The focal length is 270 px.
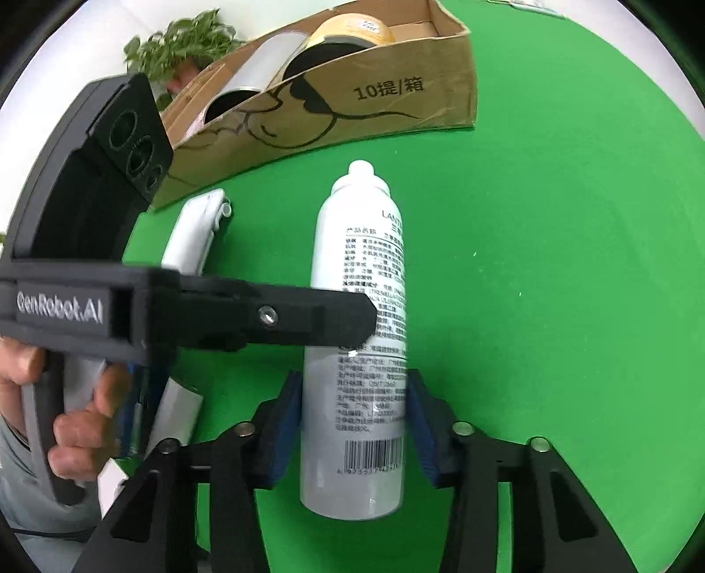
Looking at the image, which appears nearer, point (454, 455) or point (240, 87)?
point (454, 455)

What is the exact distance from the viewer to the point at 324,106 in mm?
157

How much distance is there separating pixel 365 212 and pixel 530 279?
0.10 meters

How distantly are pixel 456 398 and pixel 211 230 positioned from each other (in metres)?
0.22

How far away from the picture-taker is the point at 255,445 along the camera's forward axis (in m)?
0.07

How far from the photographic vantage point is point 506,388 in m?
0.12

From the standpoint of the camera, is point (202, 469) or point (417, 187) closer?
point (202, 469)

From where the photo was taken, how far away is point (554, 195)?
14.0 cm

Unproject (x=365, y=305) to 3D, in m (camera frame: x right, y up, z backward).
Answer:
(0.005, 0.000, -0.102)

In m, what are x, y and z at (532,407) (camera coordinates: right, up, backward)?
(0.097, -0.055, -0.115)

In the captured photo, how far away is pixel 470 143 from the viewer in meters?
0.17

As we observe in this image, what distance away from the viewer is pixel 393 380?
0.348 ft

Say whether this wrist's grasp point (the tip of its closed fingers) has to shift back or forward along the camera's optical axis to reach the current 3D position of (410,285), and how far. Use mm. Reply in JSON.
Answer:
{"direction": "forward", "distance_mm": 31}

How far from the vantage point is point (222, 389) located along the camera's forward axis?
18.3cm

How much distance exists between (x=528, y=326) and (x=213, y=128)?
269 millimetres

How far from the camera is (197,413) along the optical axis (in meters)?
0.17

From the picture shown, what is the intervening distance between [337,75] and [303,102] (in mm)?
34

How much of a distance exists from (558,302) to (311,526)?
20.9cm

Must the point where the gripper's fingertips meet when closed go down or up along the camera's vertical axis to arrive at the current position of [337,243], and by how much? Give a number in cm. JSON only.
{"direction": "up", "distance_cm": 6.5}

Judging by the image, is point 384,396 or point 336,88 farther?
point 336,88

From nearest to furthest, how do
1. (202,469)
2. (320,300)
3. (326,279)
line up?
(202,469)
(320,300)
(326,279)

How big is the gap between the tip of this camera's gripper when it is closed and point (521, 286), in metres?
0.11

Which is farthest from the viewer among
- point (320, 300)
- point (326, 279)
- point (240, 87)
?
point (240, 87)

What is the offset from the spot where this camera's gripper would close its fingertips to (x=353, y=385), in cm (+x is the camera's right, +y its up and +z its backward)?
(0.0, 0.6, 2.8)

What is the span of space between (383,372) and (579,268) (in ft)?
0.45

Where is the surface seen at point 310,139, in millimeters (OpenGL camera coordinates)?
(-34, 135, -193)

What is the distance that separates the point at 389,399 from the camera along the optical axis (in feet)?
0.34
